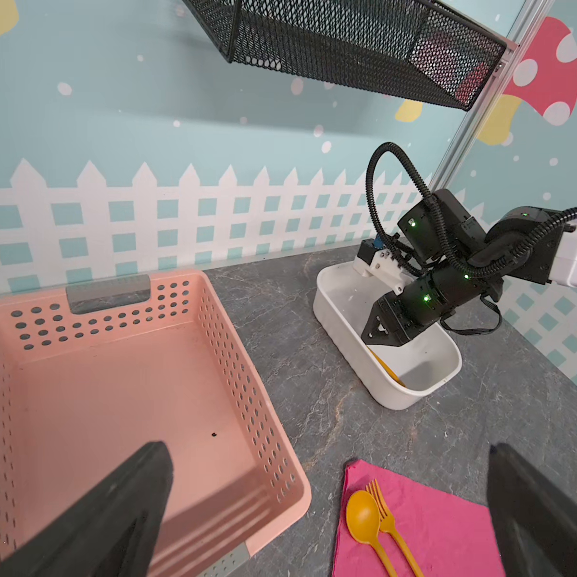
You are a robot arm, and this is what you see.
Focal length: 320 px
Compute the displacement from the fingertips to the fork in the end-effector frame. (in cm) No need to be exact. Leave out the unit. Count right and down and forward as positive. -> 7, 30, 14
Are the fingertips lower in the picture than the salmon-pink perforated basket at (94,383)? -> Yes.
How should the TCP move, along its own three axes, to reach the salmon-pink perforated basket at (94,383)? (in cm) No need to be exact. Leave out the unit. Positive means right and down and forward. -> -26, 17, 22
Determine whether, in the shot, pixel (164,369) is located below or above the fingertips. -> Above.
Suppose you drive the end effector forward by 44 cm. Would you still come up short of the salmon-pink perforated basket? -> No.
